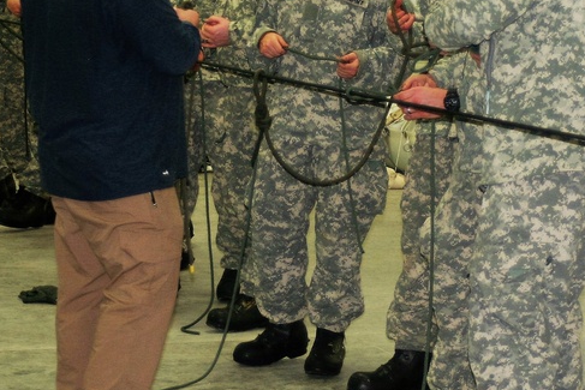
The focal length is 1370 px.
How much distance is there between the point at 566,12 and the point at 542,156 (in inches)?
14.8

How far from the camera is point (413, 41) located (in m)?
4.95

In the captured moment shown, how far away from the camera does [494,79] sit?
3.58 meters

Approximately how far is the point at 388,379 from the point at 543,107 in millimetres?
1602

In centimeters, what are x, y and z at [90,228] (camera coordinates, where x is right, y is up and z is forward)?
(-56, -9, 387)

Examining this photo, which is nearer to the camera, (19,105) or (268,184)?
(268,184)

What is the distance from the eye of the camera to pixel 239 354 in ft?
17.5

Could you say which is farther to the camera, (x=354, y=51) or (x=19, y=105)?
(x=19, y=105)

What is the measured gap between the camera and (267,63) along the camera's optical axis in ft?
18.6

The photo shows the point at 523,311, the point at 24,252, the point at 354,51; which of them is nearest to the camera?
the point at 523,311

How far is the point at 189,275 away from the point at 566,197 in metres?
3.78

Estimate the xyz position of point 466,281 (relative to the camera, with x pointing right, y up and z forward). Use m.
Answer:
(0.55, -0.27, 4.29)

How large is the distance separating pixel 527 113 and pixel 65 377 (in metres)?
1.57

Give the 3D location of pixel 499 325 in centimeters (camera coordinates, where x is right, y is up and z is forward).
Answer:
(53, -34, 349)

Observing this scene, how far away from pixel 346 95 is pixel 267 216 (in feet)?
2.43

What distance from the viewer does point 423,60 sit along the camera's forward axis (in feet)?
16.7

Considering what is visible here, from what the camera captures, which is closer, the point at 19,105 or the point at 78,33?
the point at 78,33

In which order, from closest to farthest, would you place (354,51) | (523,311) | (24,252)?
(523,311)
(354,51)
(24,252)

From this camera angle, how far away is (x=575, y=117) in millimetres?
3496

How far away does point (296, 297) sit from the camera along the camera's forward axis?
5.27 metres

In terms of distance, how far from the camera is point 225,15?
18.9 ft

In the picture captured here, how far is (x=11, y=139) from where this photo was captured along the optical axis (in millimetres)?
8575

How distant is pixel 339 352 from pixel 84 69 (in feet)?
6.11
